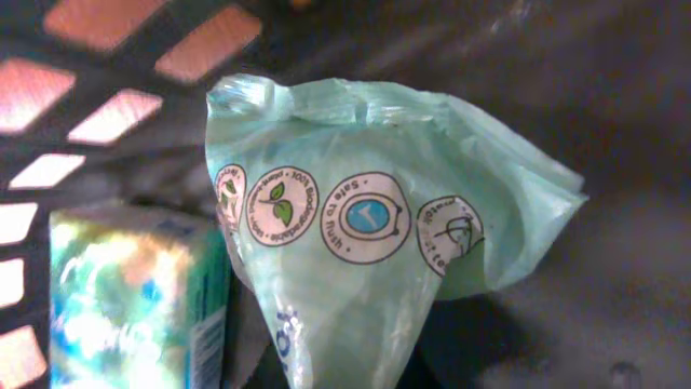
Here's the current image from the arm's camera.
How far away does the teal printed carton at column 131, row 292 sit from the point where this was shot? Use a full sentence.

The teal printed carton at column 131, row 292 has a depth from the camera of 0.10 meters.

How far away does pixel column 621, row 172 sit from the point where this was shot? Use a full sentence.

Pixel column 621, row 172 has a depth from the camera of 0.08 meters.

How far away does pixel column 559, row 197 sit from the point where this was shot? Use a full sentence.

Pixel column 559, row 197 has a depth from the camera of 0.08 meters.

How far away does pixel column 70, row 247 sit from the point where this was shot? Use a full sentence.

Pixel column 70, row 247 has a depth from the camera of 0.10 meters.

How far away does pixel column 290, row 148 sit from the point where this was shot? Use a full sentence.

Pixel column 290, row 148 has a depth from the camera of 0.08 meters.

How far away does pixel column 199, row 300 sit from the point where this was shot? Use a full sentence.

Pixel column 199, row 300 has a depth from the camera of 0.10 meters.

